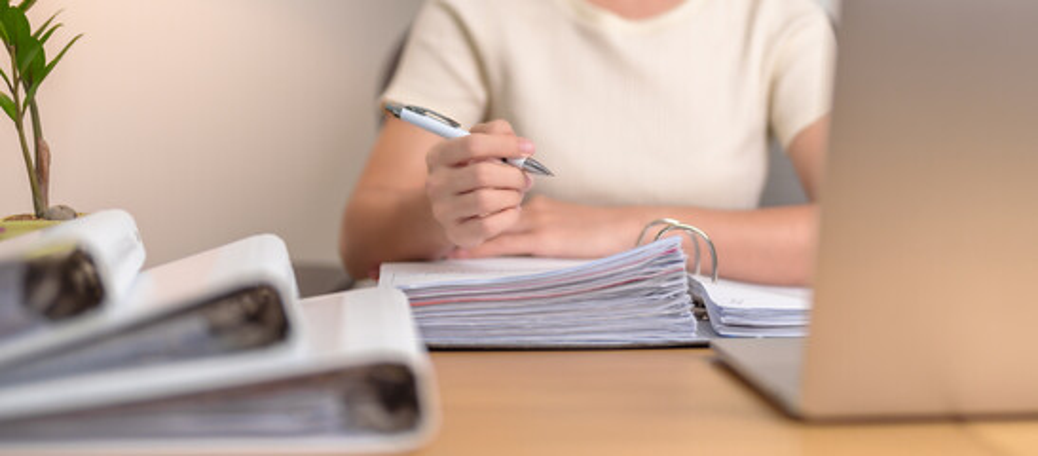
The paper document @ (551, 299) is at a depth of nine hundred forty-five millimetres.
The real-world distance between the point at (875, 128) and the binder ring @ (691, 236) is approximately four hundred sixty-six millimetres.
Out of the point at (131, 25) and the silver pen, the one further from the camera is the point at (131, 25).
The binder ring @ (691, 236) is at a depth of one thousand one hundred eighty-three millimetres.
